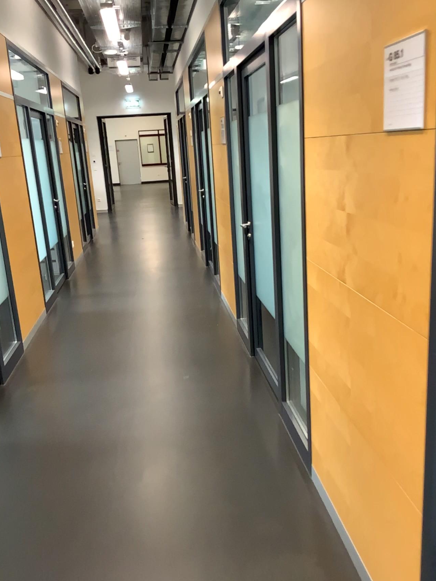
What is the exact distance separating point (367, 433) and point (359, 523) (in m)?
0.40

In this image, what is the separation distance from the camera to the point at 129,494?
2.55m

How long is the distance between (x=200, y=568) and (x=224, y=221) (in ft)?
10.1

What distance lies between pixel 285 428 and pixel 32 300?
2.88 metres

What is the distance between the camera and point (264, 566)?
2.09 metres

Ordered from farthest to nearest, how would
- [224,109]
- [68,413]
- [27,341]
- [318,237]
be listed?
[27,341] > [224,109] > [68,413] > [318,237]

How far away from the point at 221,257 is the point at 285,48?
2326 millimetres

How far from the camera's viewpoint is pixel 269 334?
12.2ft

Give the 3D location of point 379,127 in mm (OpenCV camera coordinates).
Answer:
(435, -439, 1442)

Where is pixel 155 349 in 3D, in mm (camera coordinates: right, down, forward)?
(-500, 468, 4317)

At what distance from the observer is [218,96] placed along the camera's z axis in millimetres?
4284

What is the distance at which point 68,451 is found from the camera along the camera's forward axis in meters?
2.95

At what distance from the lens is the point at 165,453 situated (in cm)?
286

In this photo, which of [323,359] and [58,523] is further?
[58,523]

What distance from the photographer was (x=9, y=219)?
14.2 ft

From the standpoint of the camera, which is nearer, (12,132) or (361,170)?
(361,170)

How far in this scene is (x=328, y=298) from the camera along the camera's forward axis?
2051mm

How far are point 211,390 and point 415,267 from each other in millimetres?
2379

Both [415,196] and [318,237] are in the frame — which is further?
[318,237]

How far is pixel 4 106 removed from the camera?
422 centimetres

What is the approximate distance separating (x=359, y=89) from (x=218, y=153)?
2.96 meters

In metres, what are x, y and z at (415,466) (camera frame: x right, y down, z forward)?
(0.53, 0.47, 1.47)

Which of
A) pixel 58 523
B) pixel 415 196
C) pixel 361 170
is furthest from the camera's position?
pixel 58 523
